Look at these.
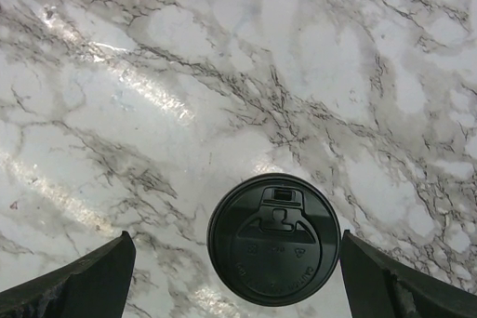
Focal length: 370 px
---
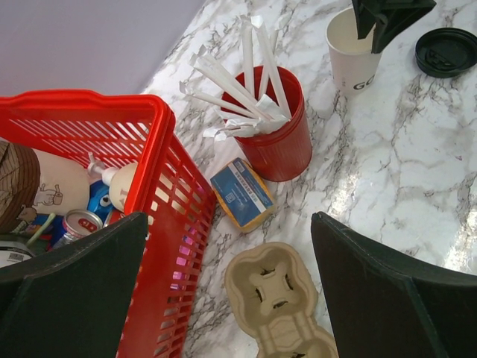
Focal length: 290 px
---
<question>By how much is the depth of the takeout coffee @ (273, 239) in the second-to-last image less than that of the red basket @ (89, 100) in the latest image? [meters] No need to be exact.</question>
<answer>0.08 meters.</answer>
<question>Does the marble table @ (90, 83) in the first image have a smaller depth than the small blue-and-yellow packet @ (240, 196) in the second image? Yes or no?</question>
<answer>Yes.</answer>
